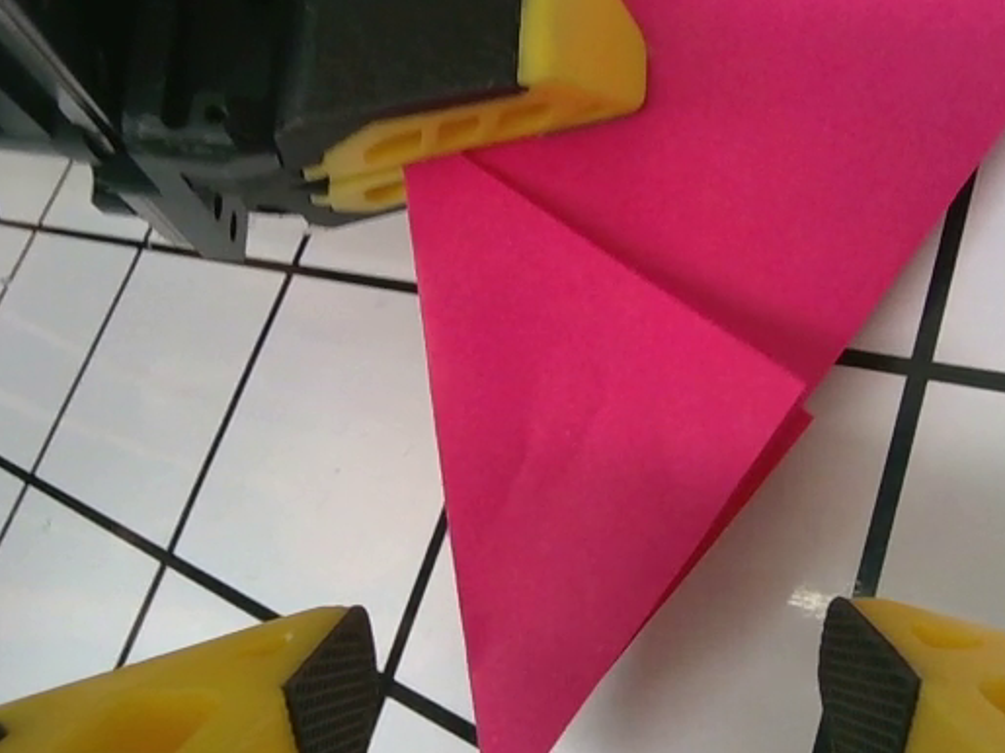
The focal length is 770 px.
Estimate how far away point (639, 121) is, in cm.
15.4
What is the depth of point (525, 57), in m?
0.12
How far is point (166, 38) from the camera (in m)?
0.11
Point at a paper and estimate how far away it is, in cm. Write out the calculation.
Location: (844, 59)
Endpoints: (419, 166), (803, 428)
Span in pixels = √((803 − 419)² + (428 − 166)²) = 465 px
Actual span ≈ 8.9 cm
Distance from the camera = focal length × actual span ÷ span in pixels = 770 × 8.9 ÷ 465 = 14.7 cm
